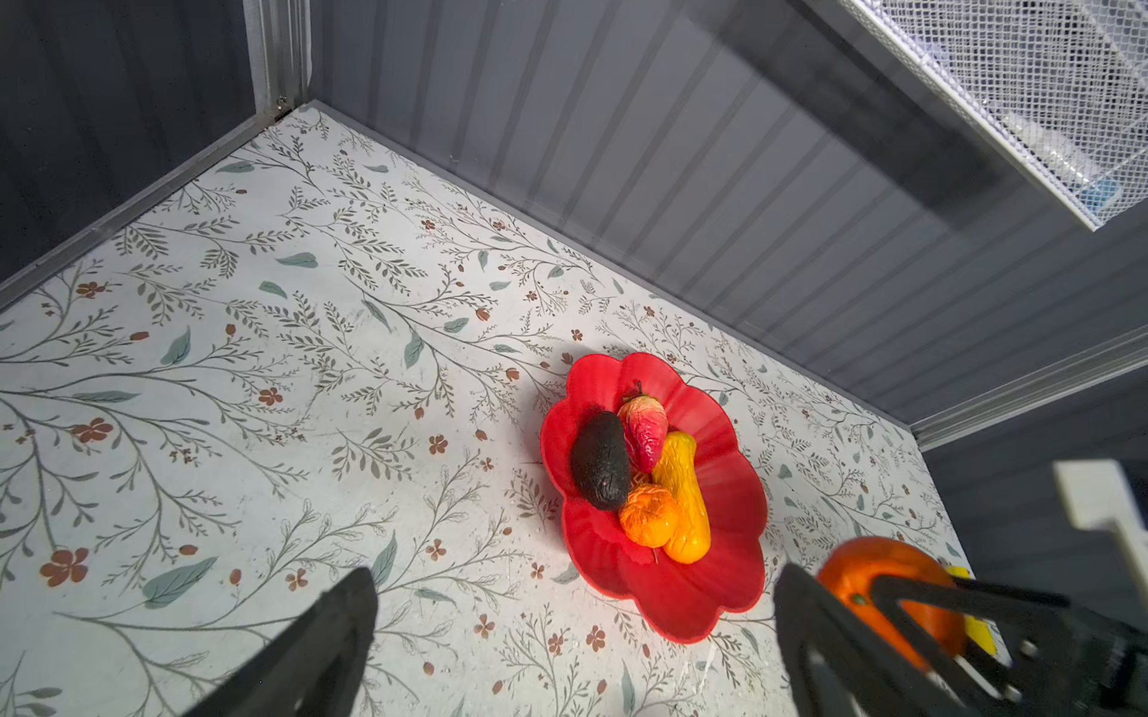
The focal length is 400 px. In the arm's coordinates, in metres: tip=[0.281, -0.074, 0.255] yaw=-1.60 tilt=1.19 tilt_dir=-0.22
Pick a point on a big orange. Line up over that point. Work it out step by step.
Big orange: at (881, 561)
Spot straight below the gripper: (407, 665)
Error right in the image ~ 0.239 m
Error up in the image ~ 0.044 m
Image right, in the arm's axes = (cos(yaw), sin(yaw)) = (cos(-1.60), sin(-1.60)) = (-0.029, -1.000)
Image up, in the arm's axes = (-sin(yaw), cos(yaw)) = (1.000, -0.029)
Move = error right * image right + error up * image up = 0.239 * (-0.029, -1.000) + 0.044 * (1.000, -0.029) = (0.037, -0.240) m
Target = tip + move = (0.281, -0.074) + (0.037, -0.240) = (0.318, -0.314) m
Distance to move = sqrt(0.037**2 + (-0.240)**2) = 0.243 m
Lined up already (within 0.02 m)? 0.243 >= 0.02, so no
